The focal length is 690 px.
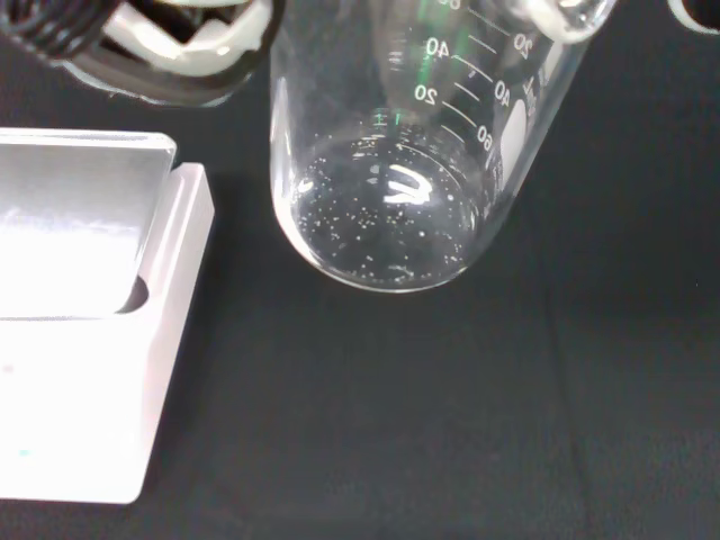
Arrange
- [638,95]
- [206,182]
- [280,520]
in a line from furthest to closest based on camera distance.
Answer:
[638,95] → [206,182] → [280,520]

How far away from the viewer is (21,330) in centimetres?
38.9

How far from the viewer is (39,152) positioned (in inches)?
18.90

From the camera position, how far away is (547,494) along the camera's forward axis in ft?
1.26

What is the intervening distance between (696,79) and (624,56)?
6.6 centimetres

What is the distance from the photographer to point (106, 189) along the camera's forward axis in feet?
1.50

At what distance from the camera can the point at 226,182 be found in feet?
1.78

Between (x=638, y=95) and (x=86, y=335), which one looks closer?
(x=86, y=335)

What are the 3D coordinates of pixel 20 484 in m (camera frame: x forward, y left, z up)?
(0.399, 0.197, -0.123)

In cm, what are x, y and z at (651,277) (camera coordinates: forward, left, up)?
(47.7, -19.9, -0.4)

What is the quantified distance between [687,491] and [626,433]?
4.3 centimetres

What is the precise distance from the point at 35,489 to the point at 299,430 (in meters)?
0.15

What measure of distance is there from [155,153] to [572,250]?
0.988 ft

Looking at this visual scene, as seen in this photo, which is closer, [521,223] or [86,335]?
[86,335]

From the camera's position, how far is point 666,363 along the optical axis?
43.6 centimetres

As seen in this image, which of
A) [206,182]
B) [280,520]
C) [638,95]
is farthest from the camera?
[638,95]

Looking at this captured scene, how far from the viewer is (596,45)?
65.2 centimetres

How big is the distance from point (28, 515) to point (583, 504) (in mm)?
308

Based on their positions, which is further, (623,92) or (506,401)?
(623,92)

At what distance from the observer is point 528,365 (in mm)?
434

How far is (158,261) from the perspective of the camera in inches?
16.88

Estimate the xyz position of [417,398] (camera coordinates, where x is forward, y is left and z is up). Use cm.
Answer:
(42.1, -3.4, -7.9)

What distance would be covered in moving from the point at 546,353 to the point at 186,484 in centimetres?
23.2
